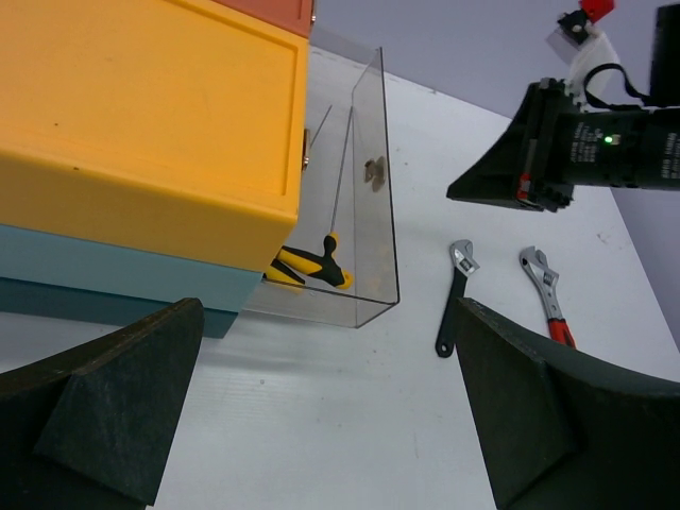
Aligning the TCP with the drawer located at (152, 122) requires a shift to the left.
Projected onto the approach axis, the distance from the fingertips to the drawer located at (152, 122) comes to 4.3 in.
